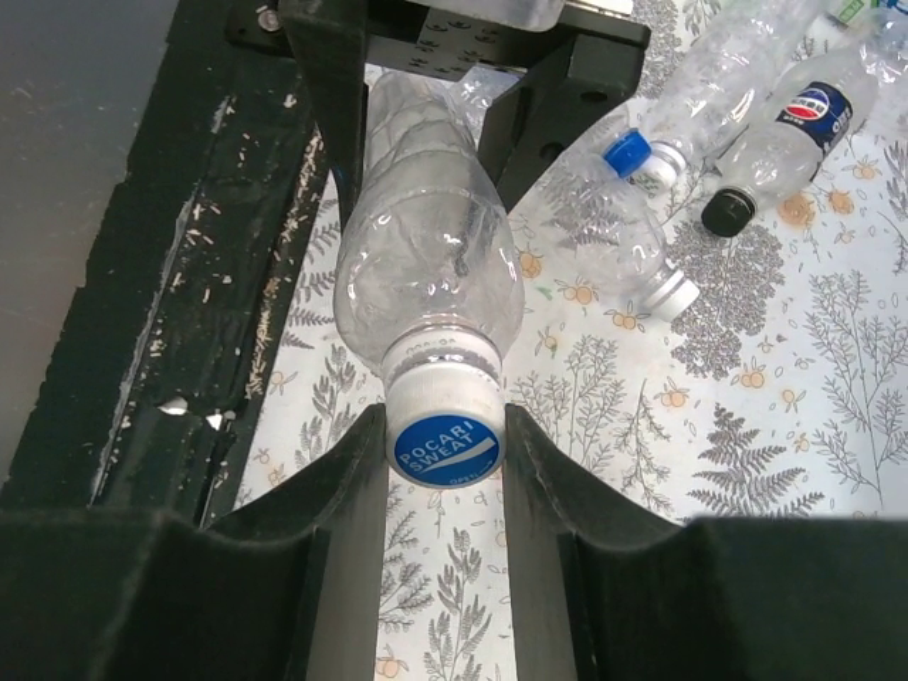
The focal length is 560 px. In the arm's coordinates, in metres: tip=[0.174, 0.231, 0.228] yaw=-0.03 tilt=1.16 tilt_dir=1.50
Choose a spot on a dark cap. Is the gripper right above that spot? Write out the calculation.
Dark cap: at (729, 209)
Where the gripper would land: (449, 418)
Gap right in the picture ~ 0.202 m
Gap up in the picture ~ 0.172 m
Picture right, in the arm's axes = (cos(yaw), sin(yaw)) = (cos(-0.03), sin(-0.03)) = (1.000, -0.030)
Picture up, in the arm's axes = (-sin(yaw), cos(yaw)) = (0.030, 1.000)
Move = gap right * picture right + gap up * picture up = 0.202 * (1.000, -0.030) + 0.172 * (0.030, 1.000) = (0.207, 0.166) m
New position = tip + move = (0.174, 0.231) + (0.207, 0.166) = (0.381, 0.397) m
Distance to move = sqrt(0.207**2 + 0.166**2) = 0.265 m
Lined up (within 0.02 m)? 0.265 >= 0.02, so no
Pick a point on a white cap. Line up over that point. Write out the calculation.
White cap: at (678, 291)
Where the gripper would land: (449, 418)
Gap right in the picture ~ 0.154 m
Gap up in the picture ~ 0.107 m
Picture right, in the arm's axes = (cos(yaw), sin(yaw)) = (cos(-0.03), sin(-0.03)) = (1.000, -0.030)
Picture up, in the arm's axes = (-sin(yaw), cos(yaw)) = (0.030, 1.000)
Move = gap right * picture right + gap up * picture up = 0.154 * (1.000, -0.030) + 0.107 * (0.030, 1.000) = (0.157, 0.102) m
New position = tip + move = (0.174, 0.231) + (0.157, 0.102) = (0.331, 0.333) m
Distance to move = sqrt(0.157**2 + 0.102**2) = 0.187 m
Lined up already (within 0.02 m)? 0.187 >= 0.02, so no
